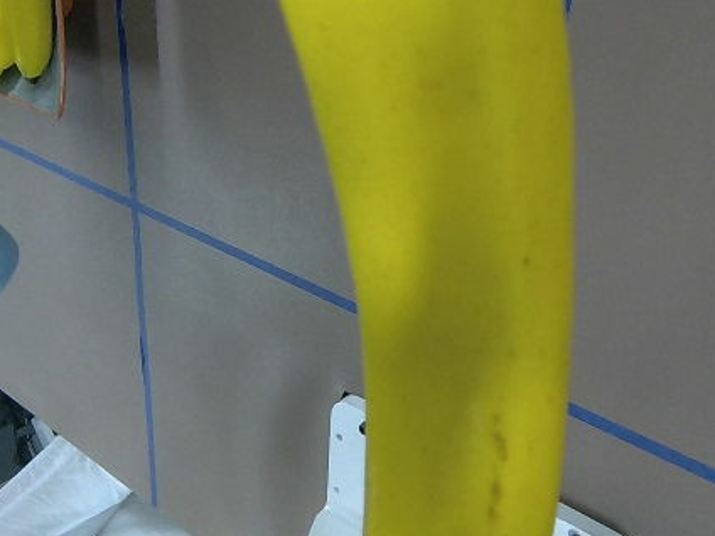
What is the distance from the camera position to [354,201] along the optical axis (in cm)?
11.2

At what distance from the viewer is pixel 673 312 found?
0.454 meters

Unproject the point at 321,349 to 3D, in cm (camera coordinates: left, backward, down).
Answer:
(3.1, -66.5, 6.9)

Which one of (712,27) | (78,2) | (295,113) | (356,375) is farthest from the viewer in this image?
(78,2)

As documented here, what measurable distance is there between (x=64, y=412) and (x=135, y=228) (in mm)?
385

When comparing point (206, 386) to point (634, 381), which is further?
point (206, 386)

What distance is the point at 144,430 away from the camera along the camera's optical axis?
91.9cm

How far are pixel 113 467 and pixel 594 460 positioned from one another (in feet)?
2.239

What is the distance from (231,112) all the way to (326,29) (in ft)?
1.790

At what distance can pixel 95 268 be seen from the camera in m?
0.852

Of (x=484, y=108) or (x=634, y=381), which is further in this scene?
(x=634, y=381)

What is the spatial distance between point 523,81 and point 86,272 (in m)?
0.835

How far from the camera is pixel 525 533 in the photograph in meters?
0.124

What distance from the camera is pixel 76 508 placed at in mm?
1076

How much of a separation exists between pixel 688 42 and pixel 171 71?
423mm

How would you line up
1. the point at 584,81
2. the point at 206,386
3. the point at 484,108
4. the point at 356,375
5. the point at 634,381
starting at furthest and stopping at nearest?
the point at 206,386 > the point at 356,375 > the point at 634,381 > the point at 584,81 > the point at 484,108

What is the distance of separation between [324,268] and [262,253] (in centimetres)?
7.0

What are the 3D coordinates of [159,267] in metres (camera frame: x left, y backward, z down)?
(0.196, -0.773, -0.001)

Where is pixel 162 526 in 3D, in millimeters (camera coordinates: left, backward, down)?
(276, -1128, 367)

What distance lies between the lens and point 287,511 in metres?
0.793

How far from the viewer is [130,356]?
2.867 feet

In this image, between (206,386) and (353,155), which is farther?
(206,386)

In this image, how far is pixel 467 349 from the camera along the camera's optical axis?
0.111m
